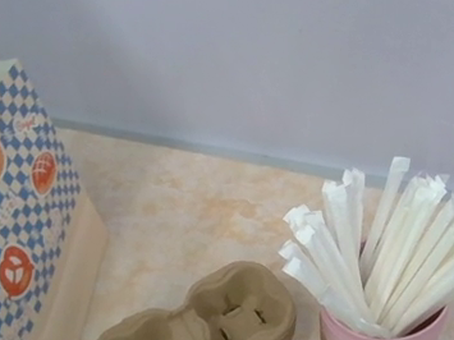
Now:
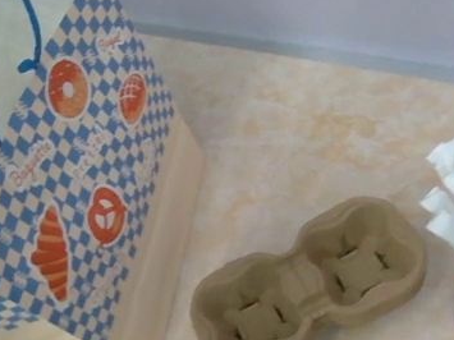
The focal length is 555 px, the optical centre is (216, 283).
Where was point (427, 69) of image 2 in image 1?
[297, 165]
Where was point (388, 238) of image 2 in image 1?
[263, 295]
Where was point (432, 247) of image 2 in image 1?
[299, 303]
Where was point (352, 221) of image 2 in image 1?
[234, 282]
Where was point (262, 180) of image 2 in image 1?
[159, 252]
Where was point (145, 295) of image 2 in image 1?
out of view
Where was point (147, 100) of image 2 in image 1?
[56, 176]
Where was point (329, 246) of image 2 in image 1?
[215, 303]
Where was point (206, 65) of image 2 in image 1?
[111, 155]
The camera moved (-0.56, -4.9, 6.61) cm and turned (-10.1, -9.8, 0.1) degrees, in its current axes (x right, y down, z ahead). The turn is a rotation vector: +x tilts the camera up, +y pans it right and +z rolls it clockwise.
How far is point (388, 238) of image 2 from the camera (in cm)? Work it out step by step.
Same point in image 1: (263, 295)
Lens distortion: small
Without the rotation = (263, 295) rotated by (10.1, 9.8, -0.1) degrees = (362, 195)
Parallax in y = 195 - 238 = -43 px
Pixels from centre = 195 - 283 = -88 px
Depth = (focal length * move down - pixels from centre * move ahead) / parallax = (555 * (-4.9) - (-88) * 6.61) / (-43) = (-2719.5 - (-581.68)) / (-43) = -2137.82 / (-43) = 49.7 cm
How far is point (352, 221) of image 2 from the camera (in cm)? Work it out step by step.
Same point in image 1: (234, 282)
Lens distortion: small
Without the rotation = (234, 282) rotated by (10.1, 9.8, -0.1) degrees = (332, 182)
Parallax in y = 182 - 221 = -39 px
Pixels from centre = 182 - 283 = -101 px
Depth = (focal length * move down - pixels from centre * move ahead) / parallax = (555 * (-4.9) - (-101) * 6.61) / (-39) = (-2719.5 - (-667.61)) / (-39) = -2051.89 / (-39) = 52.6 cm
